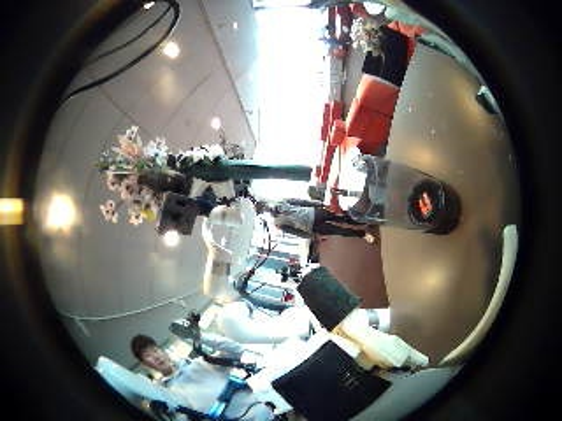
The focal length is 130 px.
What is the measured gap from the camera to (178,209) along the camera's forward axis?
0.610 ft

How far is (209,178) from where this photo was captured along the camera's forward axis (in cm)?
21.5

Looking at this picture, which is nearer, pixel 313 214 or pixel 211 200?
pixel 211 200

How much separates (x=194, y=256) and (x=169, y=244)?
27.74 inches

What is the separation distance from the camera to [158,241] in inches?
56.91

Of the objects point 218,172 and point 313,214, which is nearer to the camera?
point 218,172

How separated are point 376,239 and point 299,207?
1153 mm

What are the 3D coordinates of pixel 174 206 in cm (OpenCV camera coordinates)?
(-16.3, -0.2, 18.1)

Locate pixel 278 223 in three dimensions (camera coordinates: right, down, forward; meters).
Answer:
(0.025, 0.218, 1.768)

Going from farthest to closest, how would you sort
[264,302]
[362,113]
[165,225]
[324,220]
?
[324,220]
[362,113]
[264,302]
[165,225]

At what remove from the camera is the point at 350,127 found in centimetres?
131.9

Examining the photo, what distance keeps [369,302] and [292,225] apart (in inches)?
56.63

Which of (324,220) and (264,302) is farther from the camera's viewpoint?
(324,220)

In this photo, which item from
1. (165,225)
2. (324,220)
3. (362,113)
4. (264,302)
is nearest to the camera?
(165,225)

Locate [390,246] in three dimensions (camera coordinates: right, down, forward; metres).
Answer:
(0.403, 0.138, 0.364)

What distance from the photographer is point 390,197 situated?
15.7cm

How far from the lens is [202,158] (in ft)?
0.686

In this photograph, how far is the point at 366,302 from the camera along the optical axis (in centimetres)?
126.2

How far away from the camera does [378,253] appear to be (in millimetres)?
1376

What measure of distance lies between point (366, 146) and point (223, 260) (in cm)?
204.3

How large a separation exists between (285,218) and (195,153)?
1540mm

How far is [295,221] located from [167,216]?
1.556 m

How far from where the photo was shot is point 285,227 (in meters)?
1.745
